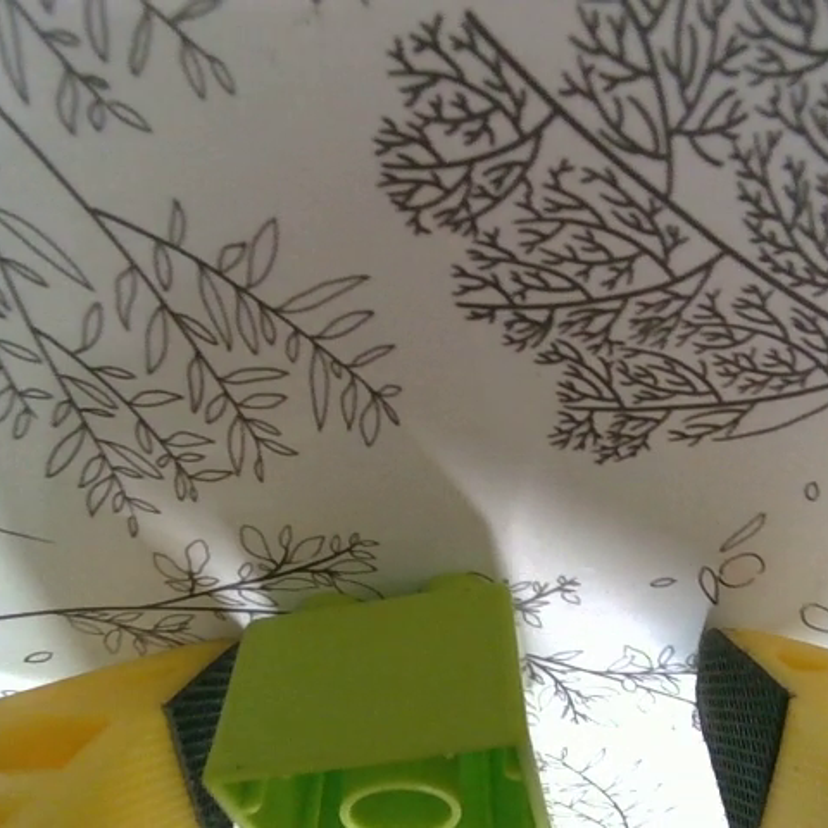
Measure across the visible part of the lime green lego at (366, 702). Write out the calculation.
Real size ≈ 3.4 cm
Opposite edges: (223, 702), (523, 702)
Apparent size = 523 - 223 = 300 px
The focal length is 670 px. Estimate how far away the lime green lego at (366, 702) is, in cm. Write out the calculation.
Depth = focal length × real size / apparent size = 670 × 3.4 / 300 = 7.6 cm
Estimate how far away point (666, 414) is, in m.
0.071
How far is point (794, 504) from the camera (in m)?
0.079
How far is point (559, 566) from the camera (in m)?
0.083
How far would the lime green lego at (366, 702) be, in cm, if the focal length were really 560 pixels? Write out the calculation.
Depth = focal length × real size / apparent size = 560 × 3.4 / 300 = 6.3 cm
